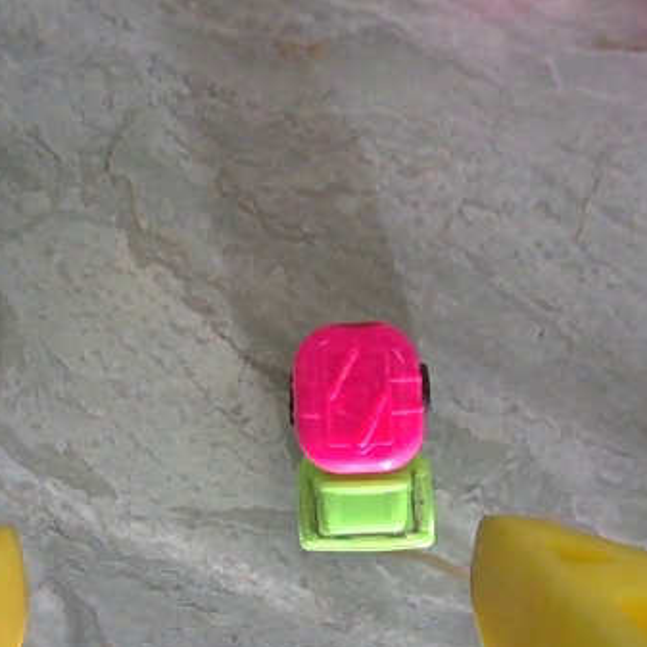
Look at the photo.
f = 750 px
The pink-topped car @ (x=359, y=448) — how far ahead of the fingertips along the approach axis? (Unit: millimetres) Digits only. 45
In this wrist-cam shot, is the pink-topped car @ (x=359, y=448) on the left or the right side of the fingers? right
